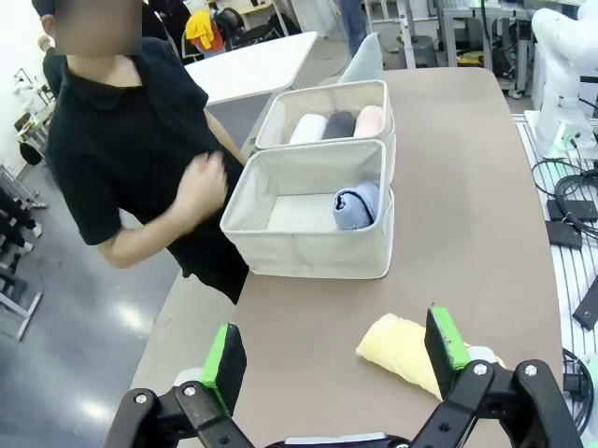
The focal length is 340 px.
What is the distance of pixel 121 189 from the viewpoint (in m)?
0.61

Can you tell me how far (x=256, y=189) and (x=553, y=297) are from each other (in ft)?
2.00

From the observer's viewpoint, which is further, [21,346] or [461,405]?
[21,346]

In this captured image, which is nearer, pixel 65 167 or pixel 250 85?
pixel 65 167

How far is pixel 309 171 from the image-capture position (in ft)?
2.33

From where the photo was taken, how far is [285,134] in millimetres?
831

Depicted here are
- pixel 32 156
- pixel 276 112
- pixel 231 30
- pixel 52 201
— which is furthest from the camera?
pixel 32 156

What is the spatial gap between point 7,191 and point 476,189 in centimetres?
480.0

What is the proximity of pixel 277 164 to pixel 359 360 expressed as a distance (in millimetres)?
428

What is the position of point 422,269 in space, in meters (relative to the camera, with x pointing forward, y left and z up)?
(0.573, -0.223, -0.073)

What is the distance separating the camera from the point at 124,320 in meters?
1.88

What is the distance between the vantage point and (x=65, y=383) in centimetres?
168.4

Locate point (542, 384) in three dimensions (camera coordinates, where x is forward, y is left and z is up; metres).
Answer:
(0.075, -0.074, -0.047)

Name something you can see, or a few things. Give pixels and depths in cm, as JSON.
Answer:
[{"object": "yellow roll", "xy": [404, 352], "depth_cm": 43.1}]

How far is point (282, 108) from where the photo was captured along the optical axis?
0.83 metres

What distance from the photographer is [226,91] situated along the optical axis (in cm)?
133.0

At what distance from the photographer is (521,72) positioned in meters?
1.86

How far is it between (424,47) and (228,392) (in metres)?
2.61
